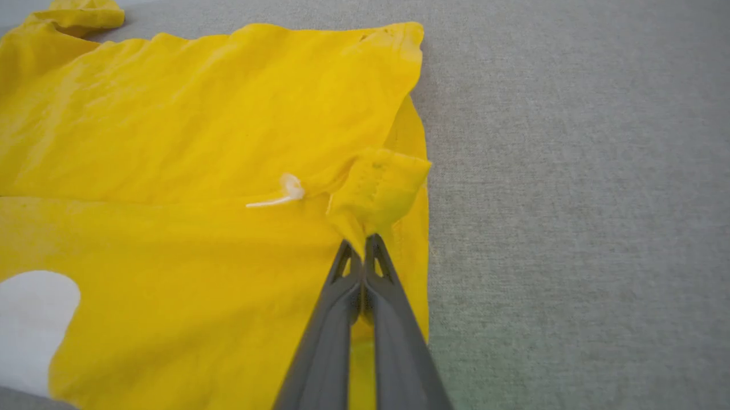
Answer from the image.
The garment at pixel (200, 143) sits 152 millimeters from the camera.
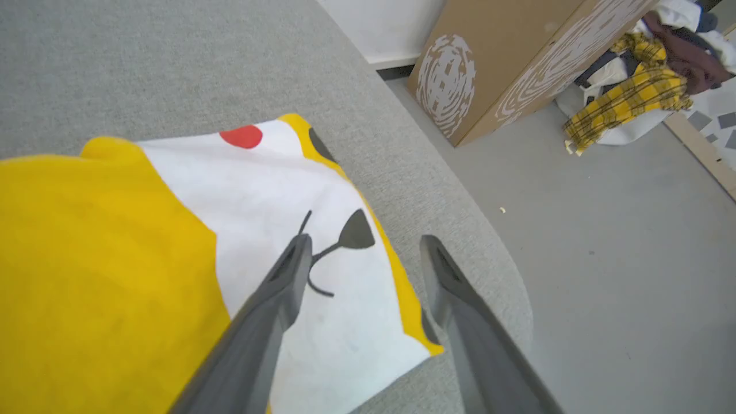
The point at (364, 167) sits 207 millimeters from the camera.
